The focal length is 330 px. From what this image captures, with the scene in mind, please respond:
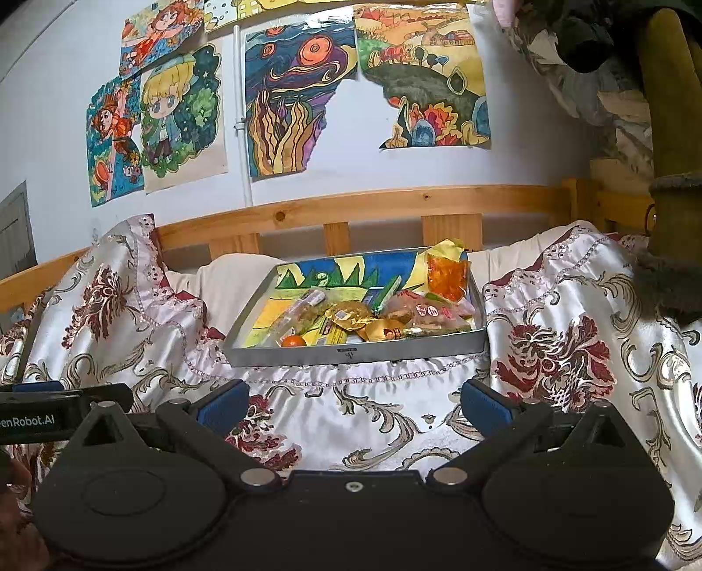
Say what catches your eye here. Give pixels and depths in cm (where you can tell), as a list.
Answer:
- grey metal tray (351, 352): 39.5 cm
- small orange ball (293, 341): 42.0 cm
- green stick (386, 292)
- wooden rail (351, 207): 60.1 cm
- orange bag (445, 275): 45.5 cm

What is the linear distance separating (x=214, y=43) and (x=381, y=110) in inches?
18.10

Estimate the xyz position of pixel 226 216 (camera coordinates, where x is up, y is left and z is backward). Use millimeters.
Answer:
(182, 268, -632)

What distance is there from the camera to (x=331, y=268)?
0.608 metres

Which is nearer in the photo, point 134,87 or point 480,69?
point 480,69

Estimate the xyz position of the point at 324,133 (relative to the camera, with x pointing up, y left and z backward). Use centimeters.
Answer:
(35.5, 6.4, -62.0)

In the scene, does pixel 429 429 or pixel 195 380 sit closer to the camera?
pixel 429 429

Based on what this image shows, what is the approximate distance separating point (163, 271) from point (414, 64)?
678 mm

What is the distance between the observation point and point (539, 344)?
32.1 centimetres

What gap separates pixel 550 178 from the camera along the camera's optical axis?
0.588 meters

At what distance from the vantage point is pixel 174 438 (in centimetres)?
6.9

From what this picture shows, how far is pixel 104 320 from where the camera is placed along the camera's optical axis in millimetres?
370

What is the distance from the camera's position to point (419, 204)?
0.585 metres

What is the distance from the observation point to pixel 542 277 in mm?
419

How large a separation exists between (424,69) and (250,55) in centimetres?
38.9

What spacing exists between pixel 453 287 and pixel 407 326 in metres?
0.104

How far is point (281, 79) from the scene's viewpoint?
0.580 m

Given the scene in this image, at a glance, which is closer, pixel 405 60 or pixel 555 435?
pixel 555 435
